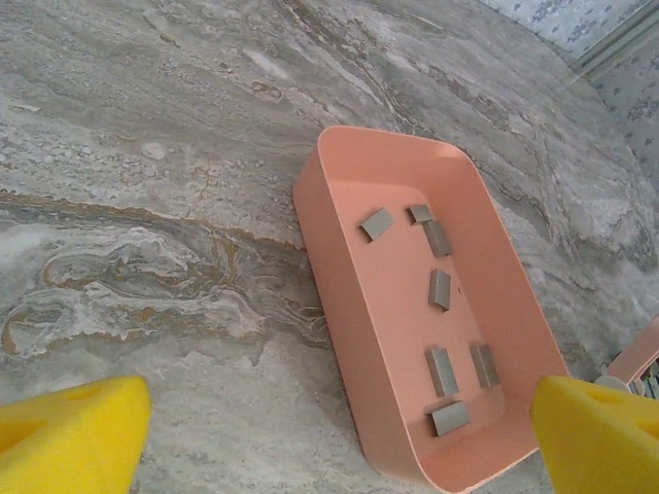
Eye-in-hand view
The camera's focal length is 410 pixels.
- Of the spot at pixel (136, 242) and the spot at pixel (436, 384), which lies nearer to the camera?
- the spot at pixel (136, 242)
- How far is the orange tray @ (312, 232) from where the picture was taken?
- 21.1 centimeters
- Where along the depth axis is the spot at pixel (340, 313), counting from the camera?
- 19.1 centimeters
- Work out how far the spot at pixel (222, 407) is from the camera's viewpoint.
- 16.8 centimeters
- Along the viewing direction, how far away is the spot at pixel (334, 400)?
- 19.5 centimeters
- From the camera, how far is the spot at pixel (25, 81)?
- 18.1 centimeters
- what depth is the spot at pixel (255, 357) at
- 18.4 centimeters
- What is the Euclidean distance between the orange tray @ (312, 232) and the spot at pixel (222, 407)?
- 9.3 centimeters
